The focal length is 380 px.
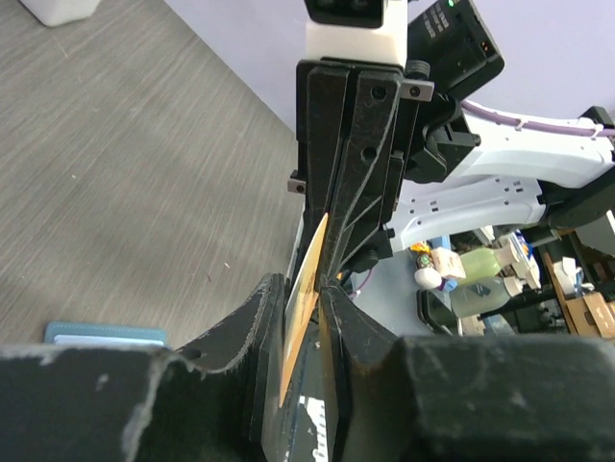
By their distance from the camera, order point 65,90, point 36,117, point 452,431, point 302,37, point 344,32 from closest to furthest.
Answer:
point 452,431, point 344,32, point 36,117, point 65,90, point 302,37

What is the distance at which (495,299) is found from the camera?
0.91m

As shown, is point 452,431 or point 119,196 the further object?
point 119,196

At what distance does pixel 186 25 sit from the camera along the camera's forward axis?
23.87 inches

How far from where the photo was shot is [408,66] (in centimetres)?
25.8

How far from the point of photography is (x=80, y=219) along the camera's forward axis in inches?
14.22

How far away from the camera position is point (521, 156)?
36.2 cm

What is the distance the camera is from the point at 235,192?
54.1cm

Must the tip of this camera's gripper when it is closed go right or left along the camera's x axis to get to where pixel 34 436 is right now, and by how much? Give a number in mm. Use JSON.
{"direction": "left", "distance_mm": 18}

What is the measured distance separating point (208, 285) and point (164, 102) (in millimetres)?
256

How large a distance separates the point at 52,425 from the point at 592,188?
0.50 metres

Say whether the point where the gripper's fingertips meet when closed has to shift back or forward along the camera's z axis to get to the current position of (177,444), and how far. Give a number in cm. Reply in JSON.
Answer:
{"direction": "back", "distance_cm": 11.5}

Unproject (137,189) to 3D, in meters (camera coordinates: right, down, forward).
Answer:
(-0.192, -0.049, 0.423)

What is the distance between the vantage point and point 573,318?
2.17m

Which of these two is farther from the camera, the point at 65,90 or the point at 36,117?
the point at 65,90

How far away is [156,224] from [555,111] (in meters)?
0.69

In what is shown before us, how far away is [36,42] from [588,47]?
29.78 inches

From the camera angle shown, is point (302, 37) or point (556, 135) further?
point (302, 37)

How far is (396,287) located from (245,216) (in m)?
0.40

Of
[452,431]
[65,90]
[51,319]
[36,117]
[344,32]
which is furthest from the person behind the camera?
[65,90]

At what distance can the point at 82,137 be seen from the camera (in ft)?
1.30

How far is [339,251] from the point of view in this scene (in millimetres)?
221

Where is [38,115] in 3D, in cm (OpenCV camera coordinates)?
(-26.7, -11.6, 37.0)

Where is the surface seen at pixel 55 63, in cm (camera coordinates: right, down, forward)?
(-27.5, -18.5, 40.6)

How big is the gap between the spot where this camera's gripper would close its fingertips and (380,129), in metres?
0.10

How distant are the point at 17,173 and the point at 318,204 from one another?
298 millimetres

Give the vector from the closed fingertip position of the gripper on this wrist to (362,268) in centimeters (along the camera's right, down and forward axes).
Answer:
(7.7, 2.9, 36.5)
